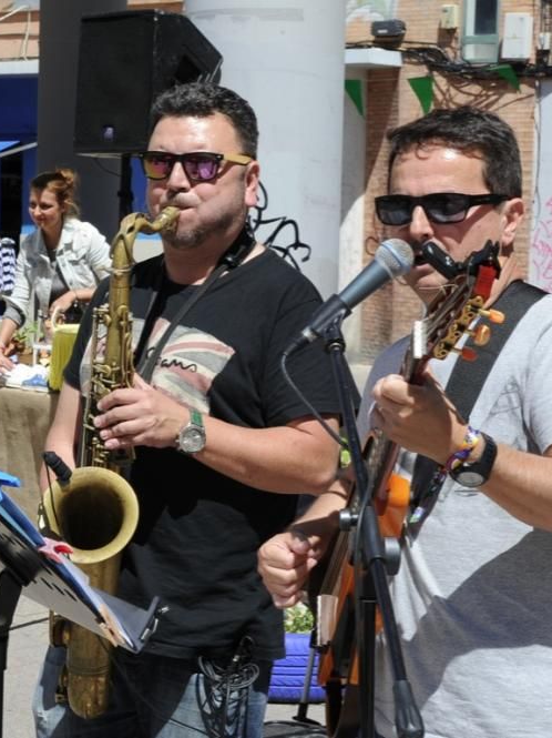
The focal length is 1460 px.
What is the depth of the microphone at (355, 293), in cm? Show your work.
Opposite edges: (285, 352), (413, 252)
Real span across the view ≈ 24.0 cm
Apparent span = √((413 - 285)² + (352 - 252)²) = 162 px
Depth = focal length · real span / apparent span = 1460 · 24.0 / 162 = 216.3 cm
